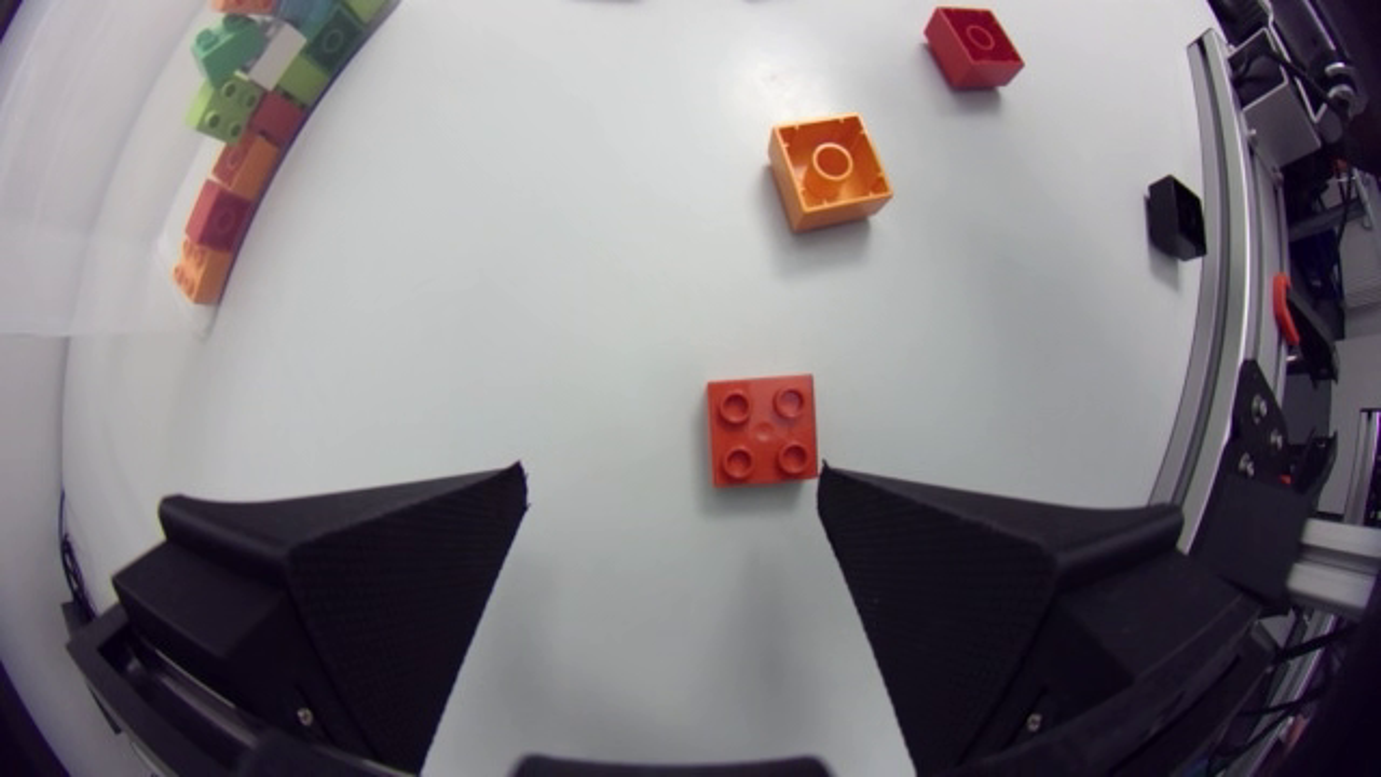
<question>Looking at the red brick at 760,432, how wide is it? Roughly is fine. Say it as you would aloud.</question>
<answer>three centimetres</answer>
